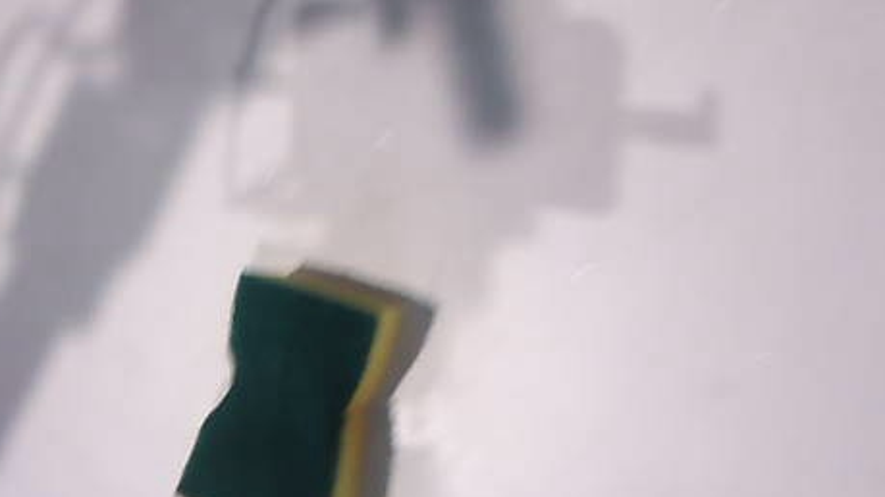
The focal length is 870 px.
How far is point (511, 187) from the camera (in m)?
0.362
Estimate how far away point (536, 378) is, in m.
0.345
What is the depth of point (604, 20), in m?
0.357
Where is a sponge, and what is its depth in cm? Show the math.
Pixel: (297, 415)
Edges: (229, 389), (374, 431)
Apparent size = sqrt((374 - 229)^2 + (431 - 389)^2) = 151 px
Physical size ≈ 6.3 cm
Depth = focal length * physical size / apparent size = 870 * 6.3 / 151 = 36.3 cm
